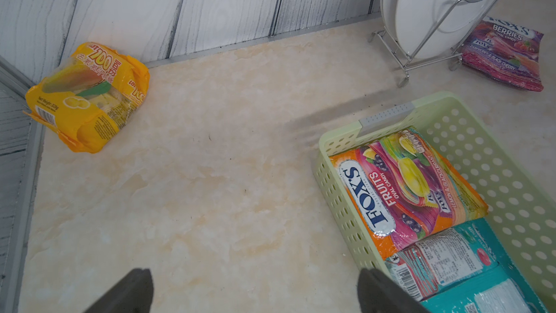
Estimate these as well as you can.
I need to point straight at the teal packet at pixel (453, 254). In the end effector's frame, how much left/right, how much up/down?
right by 24.6 cm; down by 14.0 cm
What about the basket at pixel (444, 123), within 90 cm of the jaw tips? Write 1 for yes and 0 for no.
1
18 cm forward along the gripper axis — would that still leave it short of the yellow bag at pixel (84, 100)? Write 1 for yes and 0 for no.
1
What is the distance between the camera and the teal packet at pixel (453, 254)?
26.9 cm
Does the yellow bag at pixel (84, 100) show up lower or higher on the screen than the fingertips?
higher
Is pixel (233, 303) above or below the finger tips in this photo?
below
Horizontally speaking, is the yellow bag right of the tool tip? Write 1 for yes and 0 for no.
0
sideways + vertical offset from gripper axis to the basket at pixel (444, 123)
right by 27.9 cm; down by 2.7 cm
